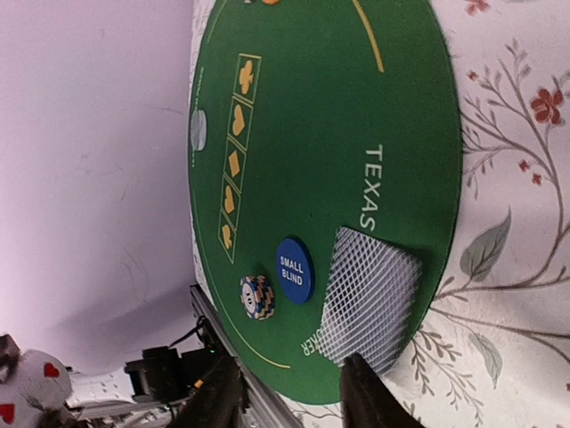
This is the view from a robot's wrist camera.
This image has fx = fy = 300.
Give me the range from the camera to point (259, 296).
24.8 cm
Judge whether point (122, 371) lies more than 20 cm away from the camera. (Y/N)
Y
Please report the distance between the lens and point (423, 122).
11.5 cm
